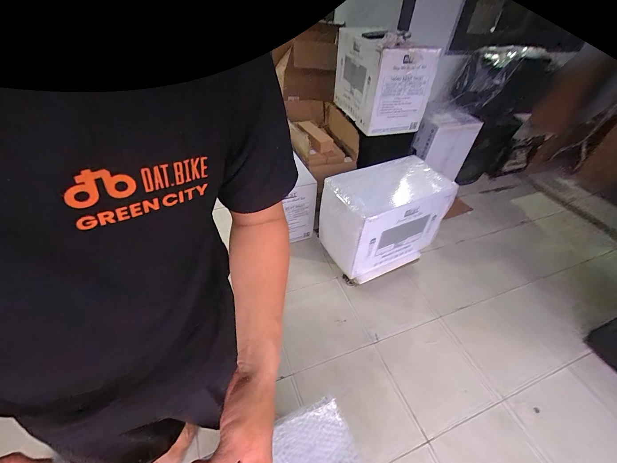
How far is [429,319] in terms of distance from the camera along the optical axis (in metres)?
1.481

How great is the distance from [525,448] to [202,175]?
1539 millimetres

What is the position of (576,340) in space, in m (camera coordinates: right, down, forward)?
(1.361, 0.551, 1.433)

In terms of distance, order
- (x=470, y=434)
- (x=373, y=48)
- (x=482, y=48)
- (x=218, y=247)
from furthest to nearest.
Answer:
1. (x=482, y=48)
2. (x=373, y=48)
3. (x=470, y=434)
4. (x=218, y=247)

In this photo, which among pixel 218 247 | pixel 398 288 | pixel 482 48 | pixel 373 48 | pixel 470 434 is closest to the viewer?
pixel 218 247

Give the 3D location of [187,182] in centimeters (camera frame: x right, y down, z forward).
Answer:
(-10.3, -4.2, 24.1)

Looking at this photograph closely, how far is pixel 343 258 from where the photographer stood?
140.0 cm

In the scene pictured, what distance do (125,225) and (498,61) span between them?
2107 mm

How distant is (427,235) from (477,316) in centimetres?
50.3

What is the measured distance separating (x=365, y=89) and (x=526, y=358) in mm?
1533

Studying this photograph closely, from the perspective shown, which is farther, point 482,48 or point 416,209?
point 482,48

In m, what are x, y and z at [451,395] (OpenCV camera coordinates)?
(0.645, 0.739, 1.270)

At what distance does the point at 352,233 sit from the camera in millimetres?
1262

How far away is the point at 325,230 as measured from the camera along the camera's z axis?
150.1cm

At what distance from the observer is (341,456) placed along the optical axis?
0.545m

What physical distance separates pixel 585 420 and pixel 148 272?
5.647 ft

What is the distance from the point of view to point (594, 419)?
1162 mm

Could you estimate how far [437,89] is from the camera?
1.924m

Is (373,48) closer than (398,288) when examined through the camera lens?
Yes

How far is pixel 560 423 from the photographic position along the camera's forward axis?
1.128 metres

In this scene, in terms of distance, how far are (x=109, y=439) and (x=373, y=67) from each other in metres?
1.548

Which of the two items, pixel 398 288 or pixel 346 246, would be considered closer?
pixel 346 246

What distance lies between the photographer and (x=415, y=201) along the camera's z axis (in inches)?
54.00
